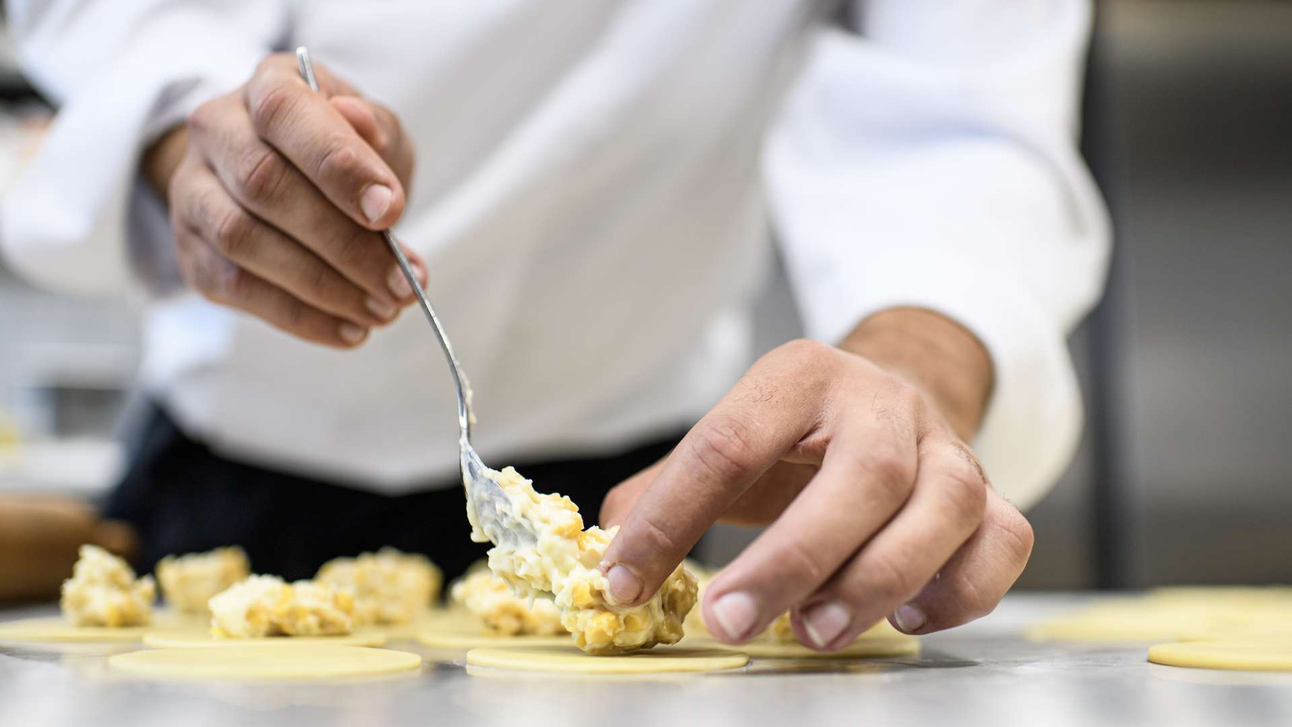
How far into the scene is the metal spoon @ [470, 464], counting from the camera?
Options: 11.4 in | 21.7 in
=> 21.7 in
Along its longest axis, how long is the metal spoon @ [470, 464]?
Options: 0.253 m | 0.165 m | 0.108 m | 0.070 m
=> 0.165 m
